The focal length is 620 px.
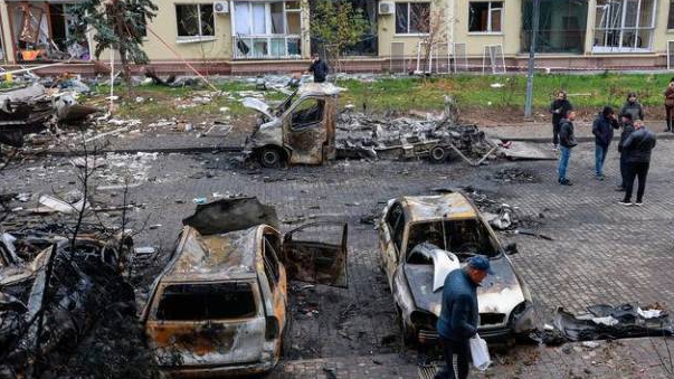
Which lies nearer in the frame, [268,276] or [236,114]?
[268,276]

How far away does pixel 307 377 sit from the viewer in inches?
256

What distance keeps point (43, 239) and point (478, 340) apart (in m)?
6.01

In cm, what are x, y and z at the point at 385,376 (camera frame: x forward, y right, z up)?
(652, 50, -195)

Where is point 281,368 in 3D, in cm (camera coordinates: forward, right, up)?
(666, -60, -191)

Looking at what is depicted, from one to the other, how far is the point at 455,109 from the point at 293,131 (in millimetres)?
4929

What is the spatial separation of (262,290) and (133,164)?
1000cm

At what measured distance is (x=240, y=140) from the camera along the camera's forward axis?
1697cm

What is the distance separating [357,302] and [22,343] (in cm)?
511

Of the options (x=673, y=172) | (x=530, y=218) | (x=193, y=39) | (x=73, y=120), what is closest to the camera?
(x=530, y=218)

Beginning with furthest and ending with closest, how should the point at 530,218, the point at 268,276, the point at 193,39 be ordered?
the point at 193,39
the point at 530,218
the point at 268,276

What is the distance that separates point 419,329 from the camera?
6.82 metres

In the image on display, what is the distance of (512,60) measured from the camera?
28920 millimetres

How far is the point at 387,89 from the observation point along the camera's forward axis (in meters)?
23.4

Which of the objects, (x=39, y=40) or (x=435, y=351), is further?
(x=39, y=40)

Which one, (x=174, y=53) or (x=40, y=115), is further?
(x=174, y=53)

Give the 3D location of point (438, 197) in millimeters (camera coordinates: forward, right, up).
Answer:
(8825, 1437, -109)

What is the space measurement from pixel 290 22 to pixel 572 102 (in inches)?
510

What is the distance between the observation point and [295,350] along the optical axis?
715cm

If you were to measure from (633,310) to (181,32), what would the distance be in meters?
24.6

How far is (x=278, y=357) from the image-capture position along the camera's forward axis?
6.66m

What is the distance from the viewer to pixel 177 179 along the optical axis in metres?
14.1

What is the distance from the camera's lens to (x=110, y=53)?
2724cm
